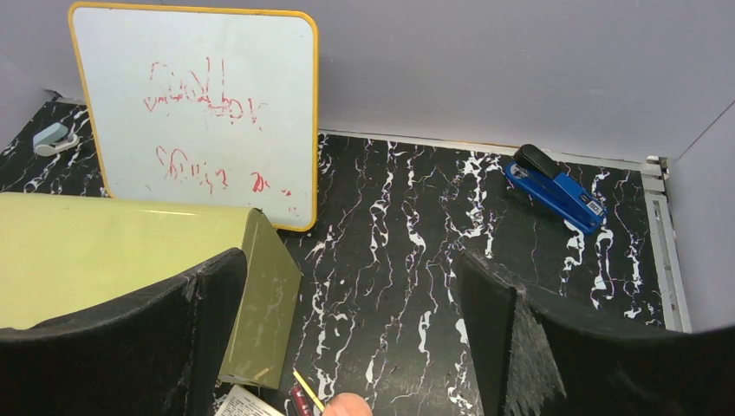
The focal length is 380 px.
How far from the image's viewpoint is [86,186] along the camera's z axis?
2.097ft

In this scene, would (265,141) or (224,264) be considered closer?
(224,264)

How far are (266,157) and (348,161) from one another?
6.26 inches

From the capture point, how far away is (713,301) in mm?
459

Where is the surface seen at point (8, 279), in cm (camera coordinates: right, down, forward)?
(-32.9, 6.2, 34.0)

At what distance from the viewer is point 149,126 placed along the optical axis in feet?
1.727

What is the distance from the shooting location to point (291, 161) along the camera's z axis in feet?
1.637

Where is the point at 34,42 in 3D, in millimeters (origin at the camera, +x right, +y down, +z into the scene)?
(-597, -302, 665)

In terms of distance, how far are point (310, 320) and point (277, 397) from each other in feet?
0.322

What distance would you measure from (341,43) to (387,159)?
18.9 cm

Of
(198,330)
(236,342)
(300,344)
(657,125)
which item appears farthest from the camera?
(657,125)

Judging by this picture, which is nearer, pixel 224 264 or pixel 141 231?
pixel 224 264

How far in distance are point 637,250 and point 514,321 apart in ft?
1.746

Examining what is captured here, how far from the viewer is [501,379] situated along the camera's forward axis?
0.101 m

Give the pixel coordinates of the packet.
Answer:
(247, 403)

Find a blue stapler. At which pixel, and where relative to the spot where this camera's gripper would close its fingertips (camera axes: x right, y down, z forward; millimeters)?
(556, 188), offset (270, -50, 373)

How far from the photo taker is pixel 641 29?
1.414 ft

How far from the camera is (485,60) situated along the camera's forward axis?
0.507m

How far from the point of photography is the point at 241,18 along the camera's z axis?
444mm
